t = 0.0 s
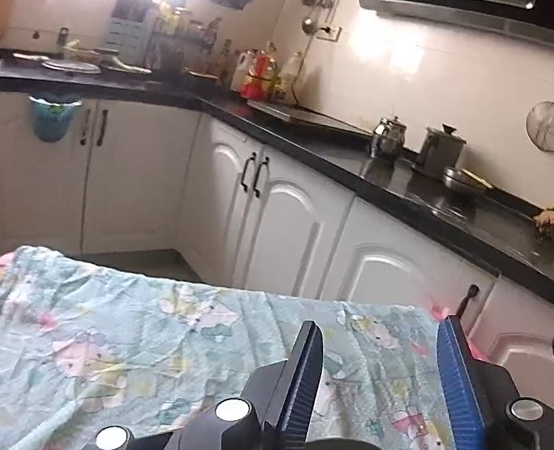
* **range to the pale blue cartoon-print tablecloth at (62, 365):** 0.40 m
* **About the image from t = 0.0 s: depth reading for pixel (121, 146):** 1.38 m
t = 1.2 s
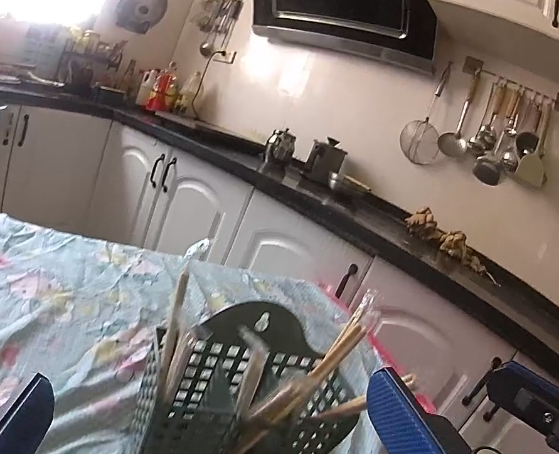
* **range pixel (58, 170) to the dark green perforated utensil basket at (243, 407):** 1.47 m
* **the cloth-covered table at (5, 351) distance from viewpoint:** 0.31 m
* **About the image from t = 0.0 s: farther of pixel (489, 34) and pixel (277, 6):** Pixel (277, 6)
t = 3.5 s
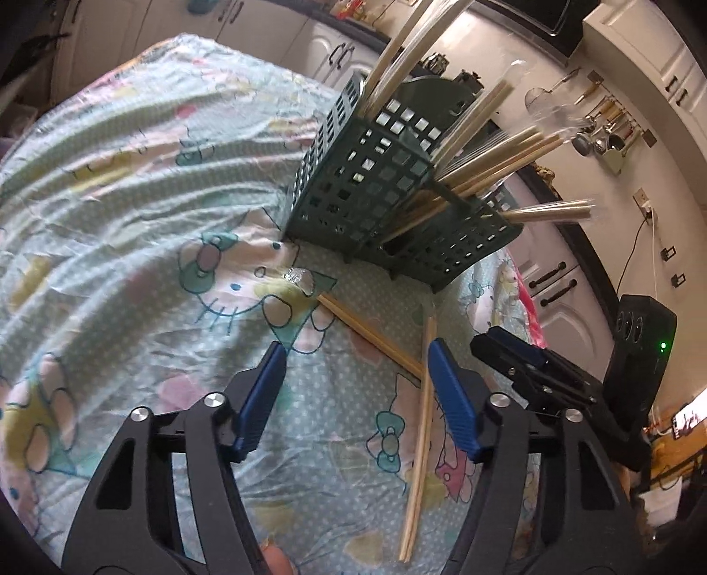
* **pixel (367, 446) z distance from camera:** 0.14 m
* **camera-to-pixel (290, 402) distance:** 0.13 m
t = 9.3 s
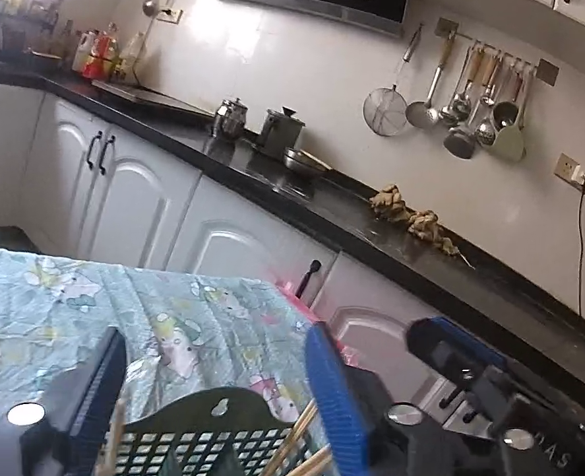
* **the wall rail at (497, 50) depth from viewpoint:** 1.11 m
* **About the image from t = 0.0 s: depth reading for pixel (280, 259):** 1.18 m
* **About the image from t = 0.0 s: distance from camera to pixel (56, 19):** 1.46 m
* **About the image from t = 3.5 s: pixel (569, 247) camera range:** 0.55 m
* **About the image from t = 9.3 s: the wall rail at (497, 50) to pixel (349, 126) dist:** 0.59 m
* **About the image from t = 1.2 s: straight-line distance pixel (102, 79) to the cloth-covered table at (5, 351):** 1.78 m
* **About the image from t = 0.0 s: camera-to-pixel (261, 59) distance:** 1.76 m
